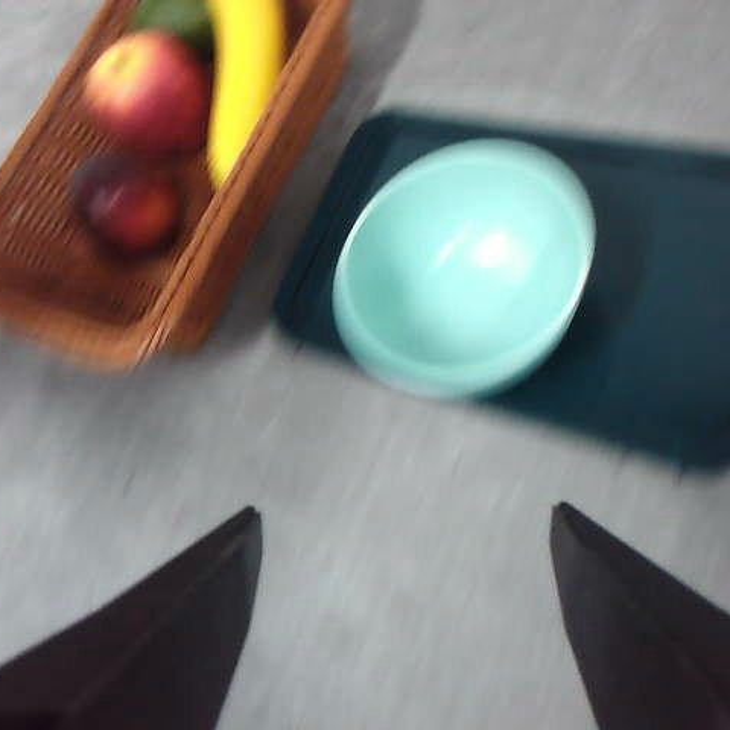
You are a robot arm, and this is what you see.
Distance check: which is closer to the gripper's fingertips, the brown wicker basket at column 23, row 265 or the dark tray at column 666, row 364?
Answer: dark tray
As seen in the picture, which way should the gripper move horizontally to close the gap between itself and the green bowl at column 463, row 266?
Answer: right
